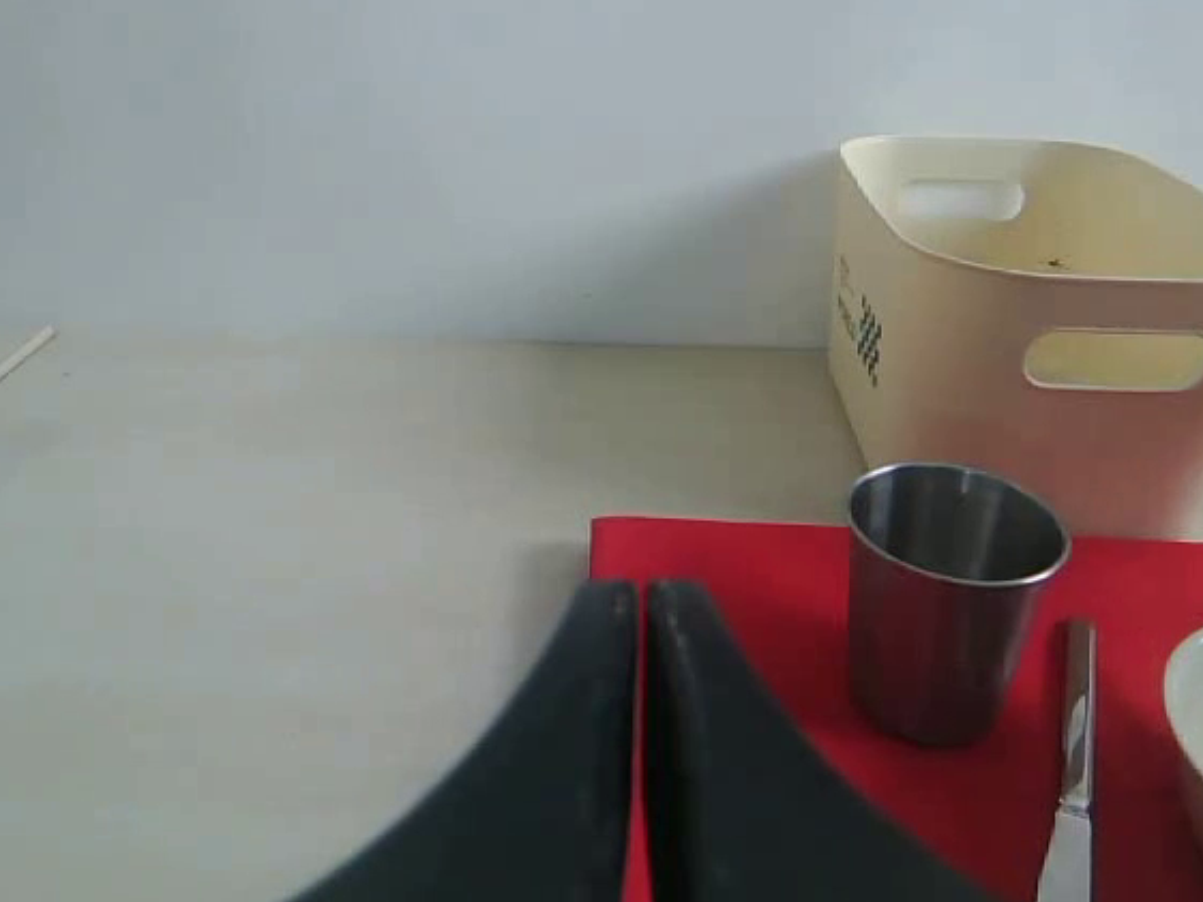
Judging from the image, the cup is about 10 cm long.
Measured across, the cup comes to 6 cm.
